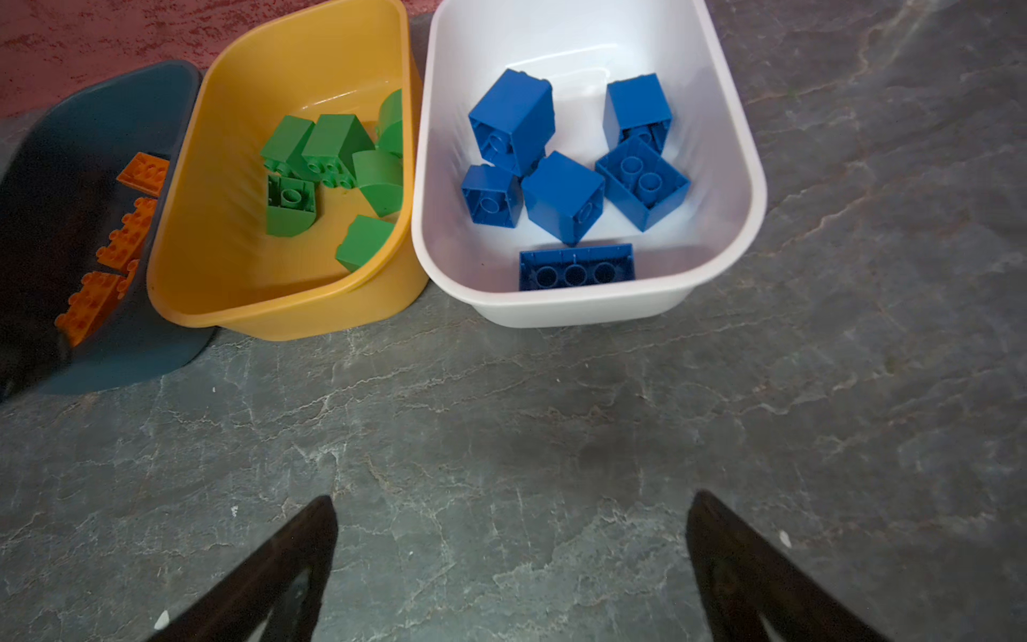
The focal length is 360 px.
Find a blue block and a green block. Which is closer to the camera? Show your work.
Blue block: at (511, 114), depth ≈ 19.7 cm
Green block: at (369, 232), depth ≈ 22.8 cm
Compare the depths: 19.7 < 22.8
Answer: blue block
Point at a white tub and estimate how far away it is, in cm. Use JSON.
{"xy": [579, 43], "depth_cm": 28.6}
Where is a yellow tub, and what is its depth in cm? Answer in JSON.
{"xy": [322, 61], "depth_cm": 30.7}
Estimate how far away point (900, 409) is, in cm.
17.2
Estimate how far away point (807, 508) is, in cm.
16.5
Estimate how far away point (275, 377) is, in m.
0.24
